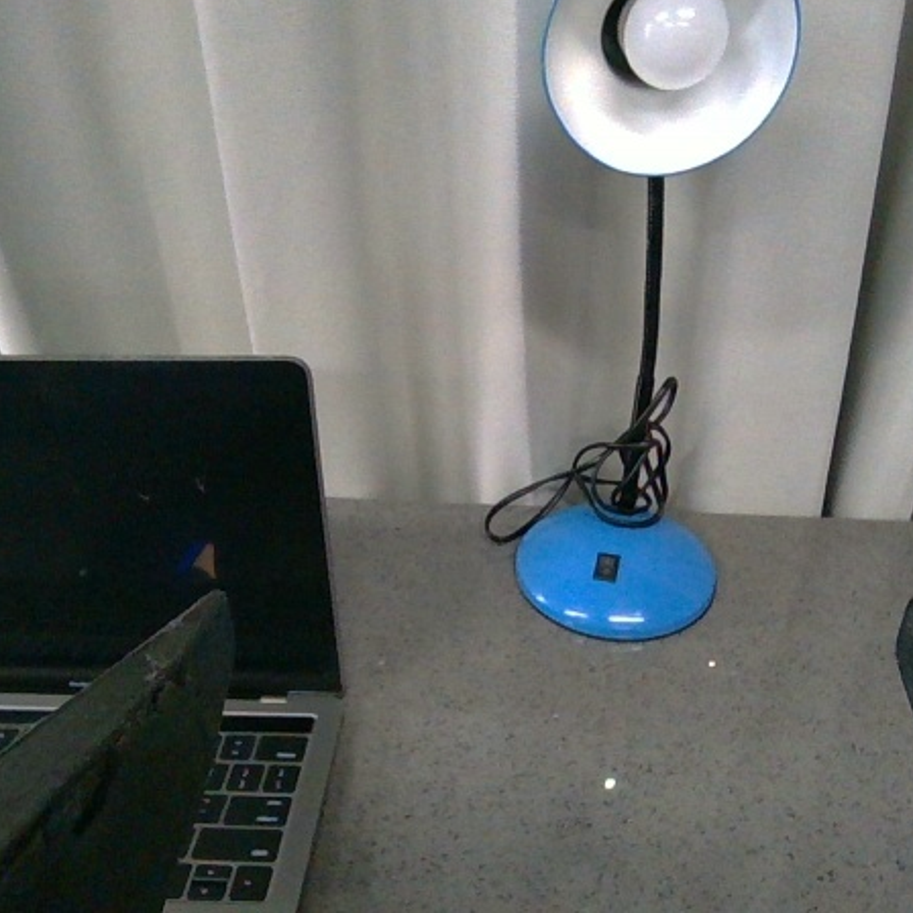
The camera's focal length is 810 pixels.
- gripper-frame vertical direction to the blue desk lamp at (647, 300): down
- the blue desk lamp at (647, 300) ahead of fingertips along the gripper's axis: 40.3 centimetres
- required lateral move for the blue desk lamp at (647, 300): right
